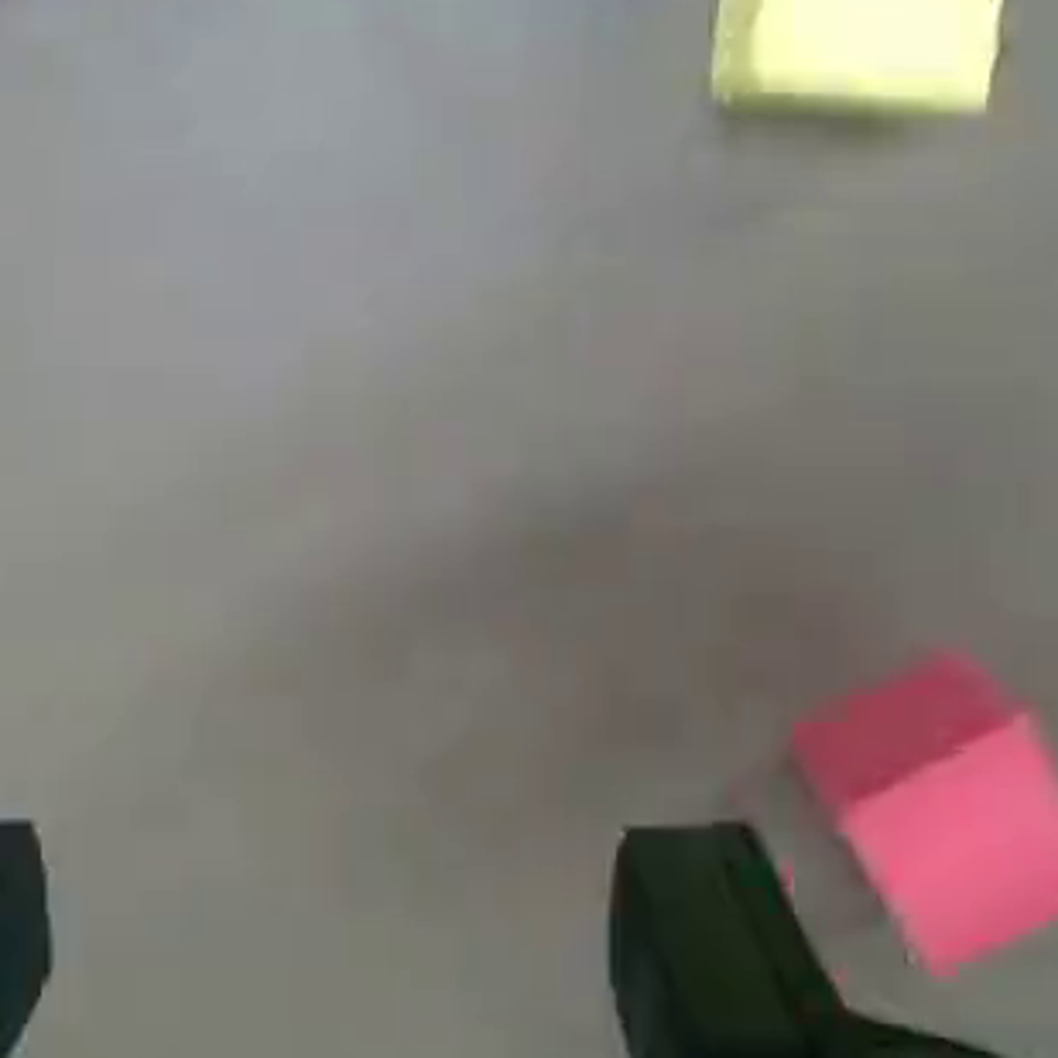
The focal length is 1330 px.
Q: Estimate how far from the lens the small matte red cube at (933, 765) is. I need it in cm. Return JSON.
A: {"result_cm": 37.4}
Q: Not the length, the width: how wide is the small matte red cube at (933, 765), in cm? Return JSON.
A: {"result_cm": 6.1}
